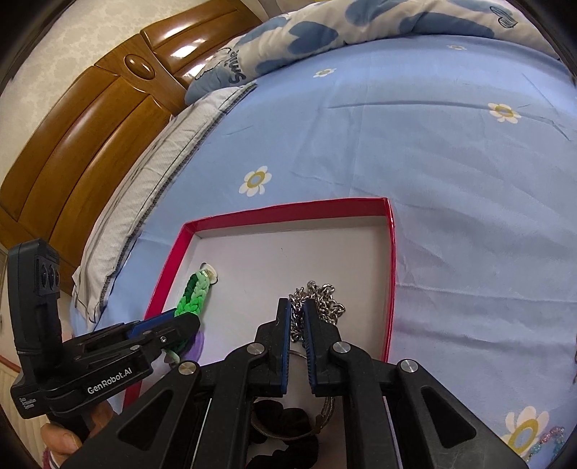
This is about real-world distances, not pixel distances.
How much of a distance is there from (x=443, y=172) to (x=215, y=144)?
39.8 cm

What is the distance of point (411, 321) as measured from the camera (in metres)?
0.11

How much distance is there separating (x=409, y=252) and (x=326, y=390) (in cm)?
10.4

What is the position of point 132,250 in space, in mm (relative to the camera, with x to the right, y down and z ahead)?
(-320, 4, 357)

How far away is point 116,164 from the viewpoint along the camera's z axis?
572mm

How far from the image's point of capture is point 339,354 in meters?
0.07

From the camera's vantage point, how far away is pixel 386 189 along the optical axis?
0.530 ft

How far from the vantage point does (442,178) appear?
0.14 meters

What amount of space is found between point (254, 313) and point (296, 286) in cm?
3.8

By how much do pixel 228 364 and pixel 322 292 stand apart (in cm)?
8.7

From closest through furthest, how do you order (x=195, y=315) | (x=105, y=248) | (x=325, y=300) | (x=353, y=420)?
(x=353, y=420), (x=325, y=300), (x=195, y=315), (x=105, y=248)

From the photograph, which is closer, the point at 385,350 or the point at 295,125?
the point at 385,350

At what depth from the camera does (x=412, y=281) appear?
123 mm

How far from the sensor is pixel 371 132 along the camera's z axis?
200 millimetres

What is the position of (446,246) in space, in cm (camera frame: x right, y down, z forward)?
(10.0, -0.1, 12.0)

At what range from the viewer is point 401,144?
0.573ft

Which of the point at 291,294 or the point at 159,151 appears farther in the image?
the point at 159,151
